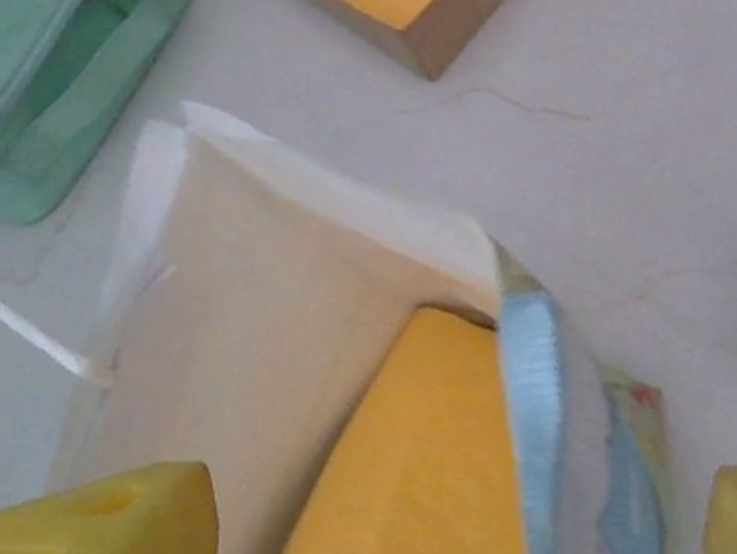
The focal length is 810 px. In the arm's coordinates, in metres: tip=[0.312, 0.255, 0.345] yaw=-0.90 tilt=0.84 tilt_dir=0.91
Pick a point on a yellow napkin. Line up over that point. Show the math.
Yellow napkin: pixel (413, 544)
Where the gripper would land: (550, 504)
Gap right in the picture: about -0.065 m
Gap up in the picture: about -0.014 m
Picture right, in the arm's axes = (cos(yaw), sin(yaw)) = (cos(-0.90), sin(-0.90)) = (0.622, -0.783)
Picture up, in the arm's axes = (-sin(yaw), cos(yaw)) = (0.783, 0.622)
Move = gap right * picture right + gap up * picture up = -0.065 * (0.622, -0.783) + (-0.014) * (0.783, 0.622) = (-0.051, 0.042) m
New position = tip + move = (0.312, 0.255) + (-0.051, 0.042) = (0.261, 0.297) m
Length of the move = sqrt((-0.051)^2 + 0.042^2) = 0.066 m
Lined up before the move (within 0.02 m)? 0.066 >= 0.02, so no
